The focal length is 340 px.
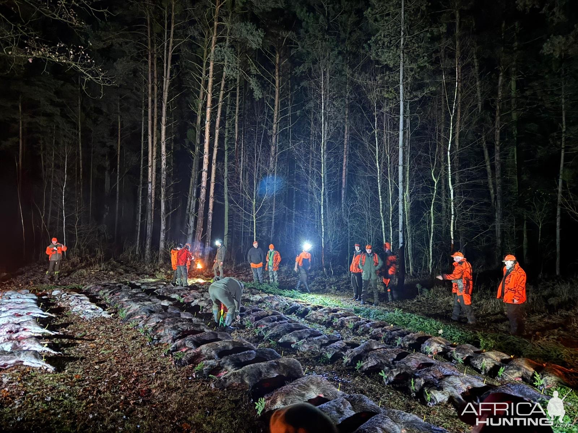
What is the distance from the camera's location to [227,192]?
933 inches

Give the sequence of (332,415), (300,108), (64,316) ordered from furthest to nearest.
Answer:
(300,108) > (64,316) > (332,415)

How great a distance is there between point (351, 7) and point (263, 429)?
25.4 meters

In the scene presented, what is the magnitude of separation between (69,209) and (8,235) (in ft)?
23.9

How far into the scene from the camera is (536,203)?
66.8 ft

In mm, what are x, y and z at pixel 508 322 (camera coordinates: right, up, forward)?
(5841, -2817, 8914)

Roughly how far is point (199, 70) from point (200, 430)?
2239 cm

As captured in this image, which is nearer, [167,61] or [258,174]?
[167,61]

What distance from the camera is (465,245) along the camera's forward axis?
2027 cm

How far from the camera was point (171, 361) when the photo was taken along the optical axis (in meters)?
5.96

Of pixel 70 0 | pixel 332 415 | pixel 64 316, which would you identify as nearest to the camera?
pixel 332 415

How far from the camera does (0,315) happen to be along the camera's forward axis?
24.0 feet

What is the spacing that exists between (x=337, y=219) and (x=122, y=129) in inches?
853

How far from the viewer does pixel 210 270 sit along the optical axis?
61.0ft

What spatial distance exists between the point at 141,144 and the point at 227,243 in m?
16.7

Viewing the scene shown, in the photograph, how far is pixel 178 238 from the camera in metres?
36.4

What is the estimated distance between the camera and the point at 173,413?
14.1 ft

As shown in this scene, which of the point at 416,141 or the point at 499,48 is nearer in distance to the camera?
the point at 499,48

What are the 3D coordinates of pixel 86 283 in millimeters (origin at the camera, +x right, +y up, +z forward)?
(-8323, -2750, 13766)

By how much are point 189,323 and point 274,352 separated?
2.50 metres

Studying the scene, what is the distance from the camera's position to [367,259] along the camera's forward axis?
12359 millimetres

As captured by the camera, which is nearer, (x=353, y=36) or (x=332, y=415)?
(x=332, y=415)

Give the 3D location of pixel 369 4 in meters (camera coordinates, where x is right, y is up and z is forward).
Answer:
(5.18, 13.66, 21.62)
